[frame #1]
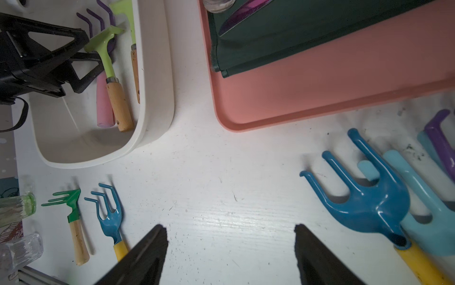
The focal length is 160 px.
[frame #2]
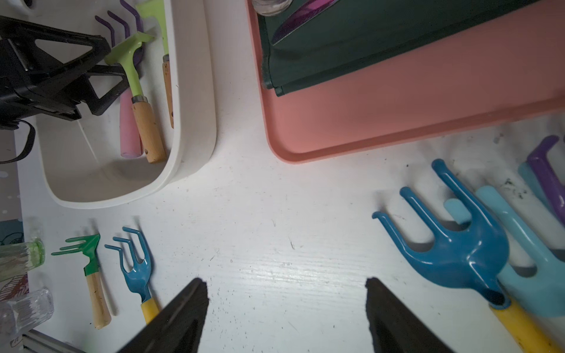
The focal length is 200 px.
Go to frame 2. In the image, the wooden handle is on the left.
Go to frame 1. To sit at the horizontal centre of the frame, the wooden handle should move right.
